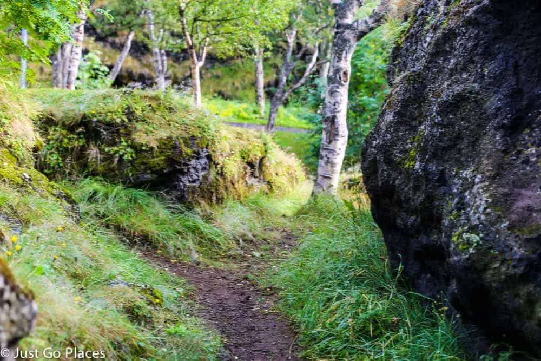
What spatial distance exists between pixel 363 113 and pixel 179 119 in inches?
271

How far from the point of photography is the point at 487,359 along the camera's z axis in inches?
134

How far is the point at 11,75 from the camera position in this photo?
15.3 ft

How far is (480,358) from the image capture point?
3.49 m

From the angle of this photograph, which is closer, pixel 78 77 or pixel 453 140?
pixel 453 140

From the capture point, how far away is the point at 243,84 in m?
25.8

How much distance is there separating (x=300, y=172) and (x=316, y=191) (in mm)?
2798

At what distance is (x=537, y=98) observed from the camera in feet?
11.4

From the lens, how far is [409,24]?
5.35 metres

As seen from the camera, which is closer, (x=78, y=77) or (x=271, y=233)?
(x=271, y=233)

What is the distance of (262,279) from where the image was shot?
649 centimetres

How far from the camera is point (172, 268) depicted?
634 centimetres

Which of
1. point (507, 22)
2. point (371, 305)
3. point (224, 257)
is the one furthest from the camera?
point (224, 257)

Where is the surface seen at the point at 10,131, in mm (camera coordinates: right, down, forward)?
(-3286, -622, 5973)

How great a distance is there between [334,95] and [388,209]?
494cm

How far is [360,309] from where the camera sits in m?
4.57

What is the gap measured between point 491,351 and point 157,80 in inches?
552

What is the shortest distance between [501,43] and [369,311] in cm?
260

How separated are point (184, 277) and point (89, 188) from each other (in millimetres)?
2054

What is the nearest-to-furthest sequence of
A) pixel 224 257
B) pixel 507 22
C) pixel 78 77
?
pixel 507 22 < pixel 224 257 < pixel 78 77

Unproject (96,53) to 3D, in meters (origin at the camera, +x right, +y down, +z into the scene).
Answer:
(-7.25, -5.28, 19.62)

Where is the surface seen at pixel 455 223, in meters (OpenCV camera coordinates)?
(1.43, 0.34, 3.66)

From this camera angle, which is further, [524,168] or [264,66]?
[264,66]
